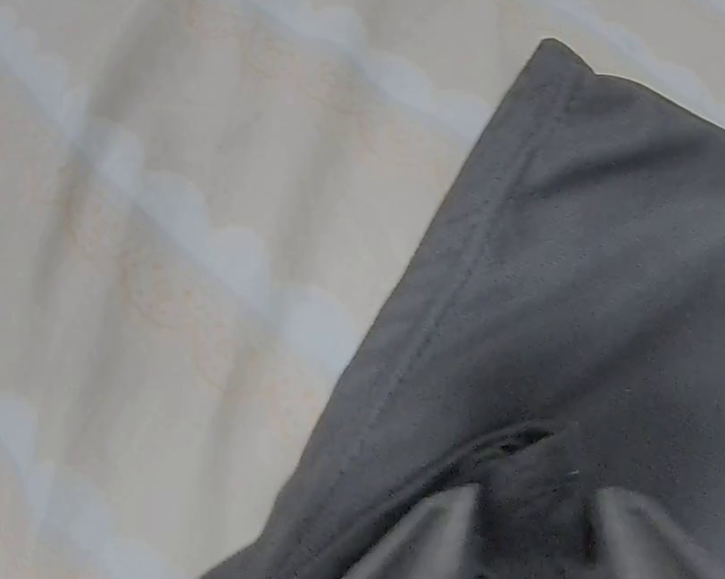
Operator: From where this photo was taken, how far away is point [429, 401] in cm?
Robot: 11.0 centimetres
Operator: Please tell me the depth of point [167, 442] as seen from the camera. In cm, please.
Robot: 11.7 centimetres
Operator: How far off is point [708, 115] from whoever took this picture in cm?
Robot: 13.4 centimetres
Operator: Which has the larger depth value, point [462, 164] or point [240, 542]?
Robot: point [462, 164]
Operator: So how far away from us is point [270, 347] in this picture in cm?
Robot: 12.2 centimetres
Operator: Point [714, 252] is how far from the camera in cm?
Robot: 10.8 centimetres
